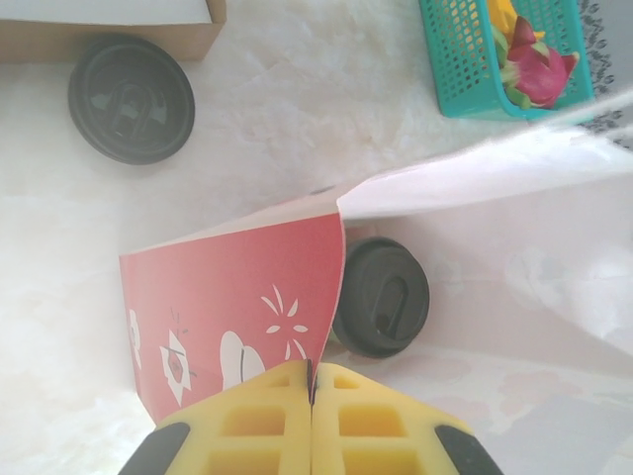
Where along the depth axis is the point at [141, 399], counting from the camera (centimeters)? About 27.6 cm from the camera.
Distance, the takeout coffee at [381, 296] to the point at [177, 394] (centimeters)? That's roughly 14.2 cm.
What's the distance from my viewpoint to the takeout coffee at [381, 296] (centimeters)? About 26.7 cm from the camera.
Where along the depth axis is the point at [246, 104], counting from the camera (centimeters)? Roughly 37.9 cm from the viewpoint.
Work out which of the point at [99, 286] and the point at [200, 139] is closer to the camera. It looks like the point at [99, 286] is nearer.
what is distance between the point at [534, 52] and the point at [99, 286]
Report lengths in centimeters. My estimate is 57.3 cm.
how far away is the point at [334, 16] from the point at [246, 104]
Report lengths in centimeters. Close to 17.6 cm.
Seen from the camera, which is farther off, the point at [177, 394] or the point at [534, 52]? It would be the point at [534, 52].
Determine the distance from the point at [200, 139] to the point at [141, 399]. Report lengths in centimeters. About 21.9 cm.
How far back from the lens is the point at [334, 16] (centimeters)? Roughly 45.4 cm from the viewpoint.
